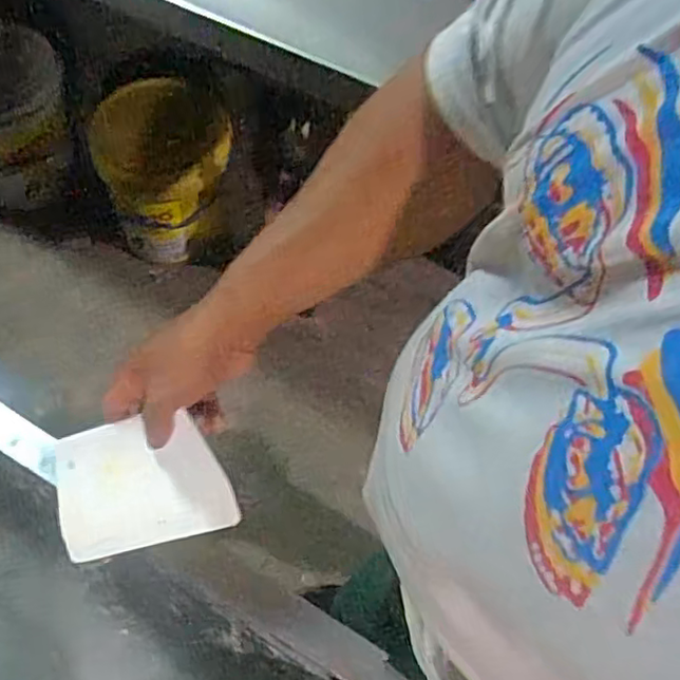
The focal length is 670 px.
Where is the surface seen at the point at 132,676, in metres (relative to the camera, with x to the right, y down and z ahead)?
(-0.243, 0.396, 0.720)

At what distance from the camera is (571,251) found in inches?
10.78

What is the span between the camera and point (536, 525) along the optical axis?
253mm

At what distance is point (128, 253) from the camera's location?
151.4 cm

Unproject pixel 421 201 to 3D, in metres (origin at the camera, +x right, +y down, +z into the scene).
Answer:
(0.046, -0.086, 0.465)

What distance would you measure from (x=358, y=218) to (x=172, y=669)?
568mm

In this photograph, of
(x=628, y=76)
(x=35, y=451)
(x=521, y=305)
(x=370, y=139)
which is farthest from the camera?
(x=35, y=451)

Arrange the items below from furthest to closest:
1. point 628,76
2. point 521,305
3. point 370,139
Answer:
point 370,139 > point 521,305 > point 628,76

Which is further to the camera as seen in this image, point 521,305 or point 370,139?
point 370,139

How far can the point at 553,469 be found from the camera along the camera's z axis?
0.819ft

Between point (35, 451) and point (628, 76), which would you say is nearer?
point (628, 76)

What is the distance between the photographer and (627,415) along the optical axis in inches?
8.98

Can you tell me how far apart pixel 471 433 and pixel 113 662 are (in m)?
0.61

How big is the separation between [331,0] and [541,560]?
810mm

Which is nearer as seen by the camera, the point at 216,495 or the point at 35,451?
the point at 216,495

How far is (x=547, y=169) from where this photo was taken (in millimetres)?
284

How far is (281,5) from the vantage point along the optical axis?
34.29 inches

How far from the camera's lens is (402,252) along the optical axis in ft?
1.59

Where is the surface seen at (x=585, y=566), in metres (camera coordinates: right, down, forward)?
(0.075, 0.074, 0.228)

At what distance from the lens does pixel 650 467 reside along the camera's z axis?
0.702 ft

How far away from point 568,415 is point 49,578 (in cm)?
70.3

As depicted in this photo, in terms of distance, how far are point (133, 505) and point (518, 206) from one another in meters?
0.36

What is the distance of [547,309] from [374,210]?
0.20 meters
